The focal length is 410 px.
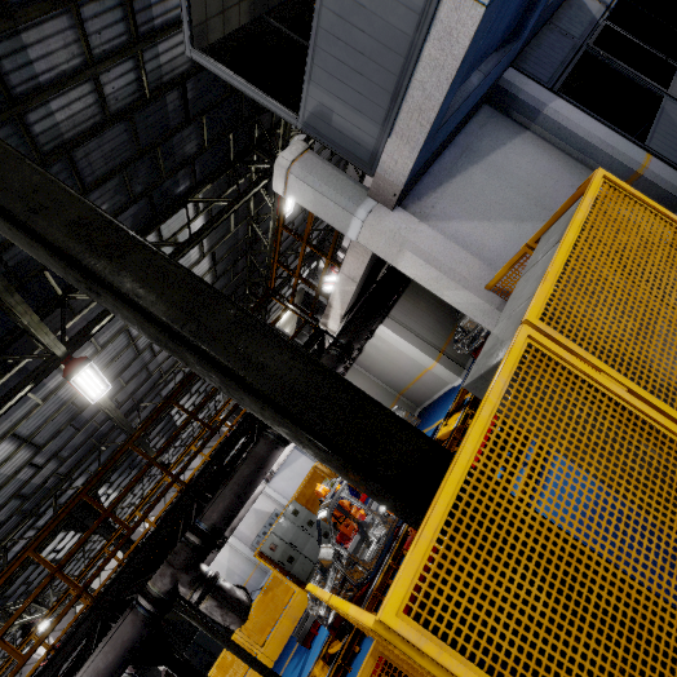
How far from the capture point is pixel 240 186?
516 inches

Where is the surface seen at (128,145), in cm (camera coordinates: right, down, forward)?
(-413, -376, 834)

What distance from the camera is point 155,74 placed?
26.2 ft

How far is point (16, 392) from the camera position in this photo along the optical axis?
780 cm

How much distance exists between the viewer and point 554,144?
24.2 feet

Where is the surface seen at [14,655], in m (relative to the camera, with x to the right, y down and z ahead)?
(-4.47, 4.39, 5.38)

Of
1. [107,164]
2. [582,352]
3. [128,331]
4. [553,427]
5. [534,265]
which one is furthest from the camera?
[128,331]

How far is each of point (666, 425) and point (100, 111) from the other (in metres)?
9.01

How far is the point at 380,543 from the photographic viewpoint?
8.10 m

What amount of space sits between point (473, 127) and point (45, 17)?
6.39m

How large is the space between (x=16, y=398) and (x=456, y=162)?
29.3 feet

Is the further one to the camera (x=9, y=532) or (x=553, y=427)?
(x=9, y=532)

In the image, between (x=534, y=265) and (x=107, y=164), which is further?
(x=107, y=164)

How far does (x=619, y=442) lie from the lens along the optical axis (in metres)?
2.79

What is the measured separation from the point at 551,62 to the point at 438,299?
25.8 feet

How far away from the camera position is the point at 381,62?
4389 millimetres

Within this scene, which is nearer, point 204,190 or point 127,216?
point 127,216

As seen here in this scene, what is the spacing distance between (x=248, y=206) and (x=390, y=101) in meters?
10.4

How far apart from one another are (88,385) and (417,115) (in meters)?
8.58

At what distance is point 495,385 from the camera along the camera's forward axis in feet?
8.11

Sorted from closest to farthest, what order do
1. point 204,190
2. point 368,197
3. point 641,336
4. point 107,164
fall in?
point 641,336 < point 368,197 < point 107,164 < point 204,190

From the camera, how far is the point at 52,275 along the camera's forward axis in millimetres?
8463

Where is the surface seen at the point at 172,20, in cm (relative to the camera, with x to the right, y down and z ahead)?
(-294, -559, 765)
